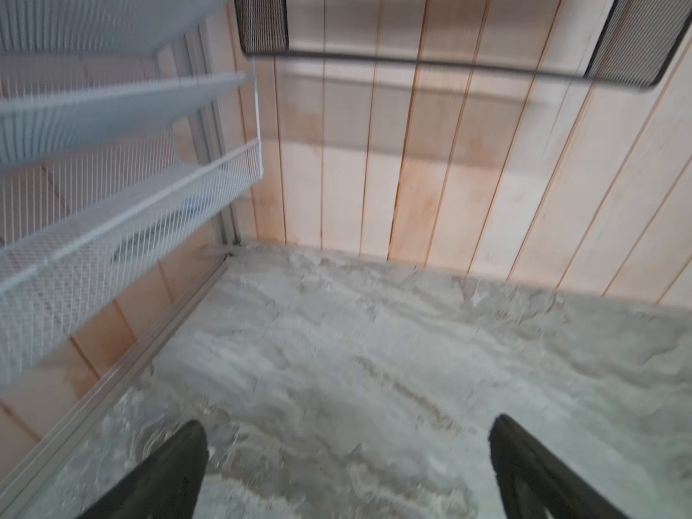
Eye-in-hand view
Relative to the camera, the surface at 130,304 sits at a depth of 37.7 cm.
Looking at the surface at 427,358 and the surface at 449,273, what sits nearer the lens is the surface at 427,358.
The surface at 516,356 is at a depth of 34.1 cm.
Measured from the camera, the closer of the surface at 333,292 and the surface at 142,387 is the surface at 142,387.
